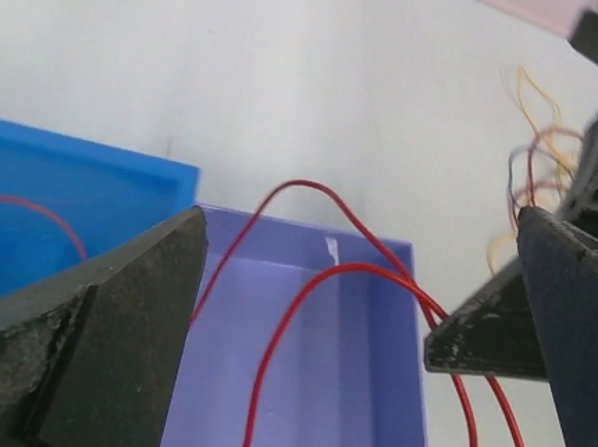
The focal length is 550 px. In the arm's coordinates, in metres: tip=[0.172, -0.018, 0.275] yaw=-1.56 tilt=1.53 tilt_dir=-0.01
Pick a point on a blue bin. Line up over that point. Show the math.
Blue bin: pixel (109, 192)
Where the gripper would land: (178, 412)
Error right in the picture ≈ -0.074 m
Error up in the picture ≈ 0.098 m
Picture right, in the arm's axes = (cos(yaw), sin(yaw)) = (cos(-1.56), sin(-1.56)) = (0.011, -1.000)
Picture up, in the arm's axes = (-sin(yaw), cos(yaw)) = (1.000, 0.011)
Move = error right * picture right + error up * picture up = -0.074 * (0.011, -1.000) + 0.098 * (1.000, 0.011) = (0.097, 0.075) m
Goal = tip + move = (0.172, -0.018) + (0.097, 0.075) = (0.269, 0.057) m
Distance to move = sqrt(0.097^2 + 0.075^2) = 0.123 m
Already lined up (within 0.02 m)? 0.123 >= 0.02, so no
